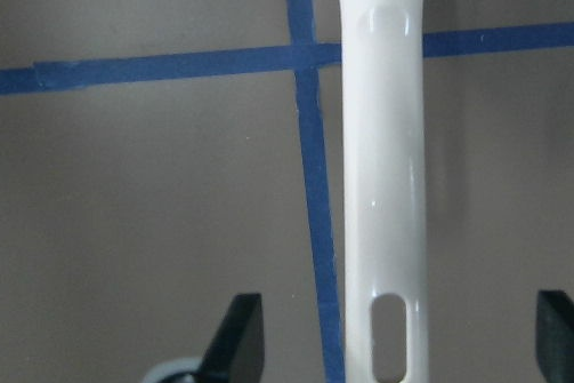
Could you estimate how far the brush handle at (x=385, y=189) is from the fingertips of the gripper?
Approximately 4.2 centimetres.
